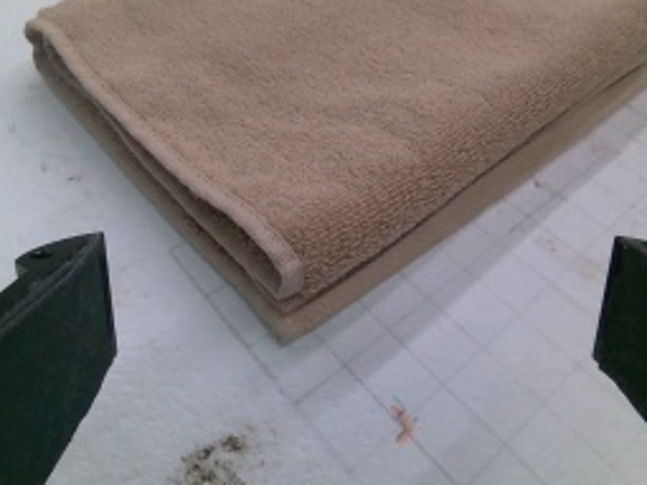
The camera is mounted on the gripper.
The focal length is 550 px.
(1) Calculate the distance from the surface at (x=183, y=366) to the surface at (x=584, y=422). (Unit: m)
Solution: They're about 0.122 metres apart.
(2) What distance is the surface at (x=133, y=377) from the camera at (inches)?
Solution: It's about 6.5 inches away.
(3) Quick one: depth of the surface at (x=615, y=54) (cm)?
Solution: 24.5 centimetres or so.
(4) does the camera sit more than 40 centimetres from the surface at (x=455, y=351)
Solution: Nope.
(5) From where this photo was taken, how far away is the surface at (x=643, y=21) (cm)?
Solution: About 25.9 centimetres.
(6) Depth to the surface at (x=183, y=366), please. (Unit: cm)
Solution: Close to 16.8 centimetres.
